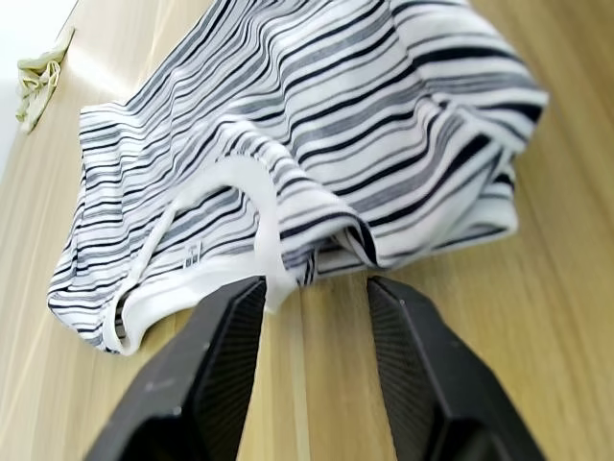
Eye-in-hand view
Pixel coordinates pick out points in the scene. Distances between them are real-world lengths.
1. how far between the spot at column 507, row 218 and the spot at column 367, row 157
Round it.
0.05 metres.
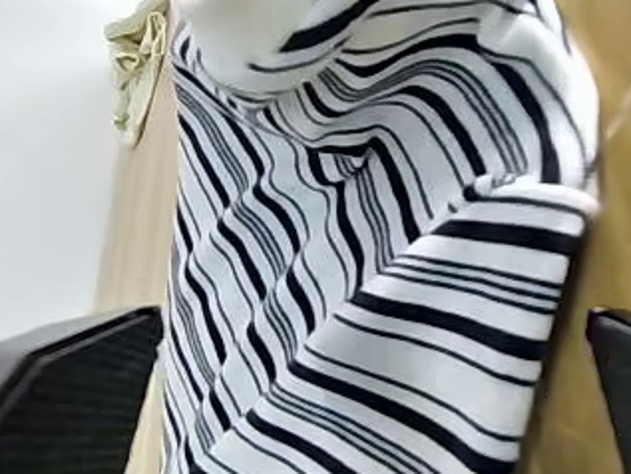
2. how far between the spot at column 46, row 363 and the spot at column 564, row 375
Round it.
0.10 metres.
